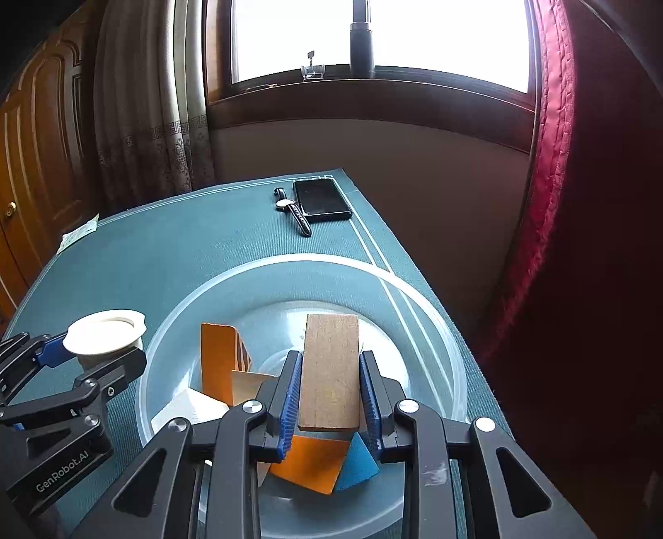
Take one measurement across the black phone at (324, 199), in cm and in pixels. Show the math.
True size: about 7.5 cm
Edge pixels: (297, 202), (344, 197)
Size in pixels = sqrt((344 - 297)^2 + (202 - 197)^2) = 47 px
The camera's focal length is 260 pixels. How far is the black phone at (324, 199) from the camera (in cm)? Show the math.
Depth = focal length * true size / size in pixels = 260 * 7.5 / 47 = 41.5 cm
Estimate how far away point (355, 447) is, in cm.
11.5
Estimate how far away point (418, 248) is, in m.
0.695
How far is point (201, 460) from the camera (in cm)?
6.2
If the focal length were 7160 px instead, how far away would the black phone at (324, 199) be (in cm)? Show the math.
Depth = focal length * true size / size in pixels = 7160 * 7.5 / 47 = 1142.6 cm
